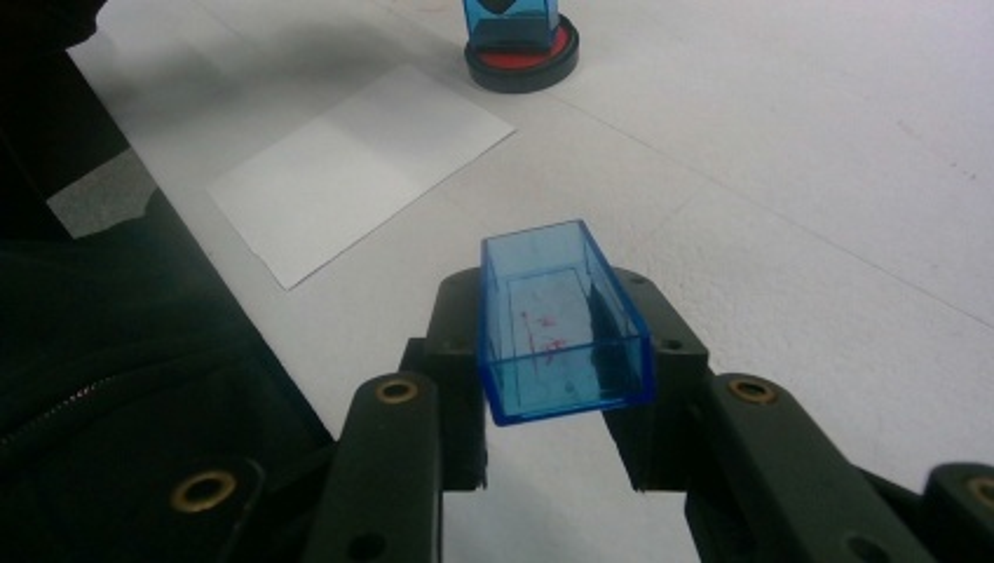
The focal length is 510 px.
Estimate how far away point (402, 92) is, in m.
0.314
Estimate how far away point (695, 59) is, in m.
0.294
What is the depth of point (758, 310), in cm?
20.0
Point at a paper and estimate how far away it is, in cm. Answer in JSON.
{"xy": [305, 198], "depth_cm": 27.2}
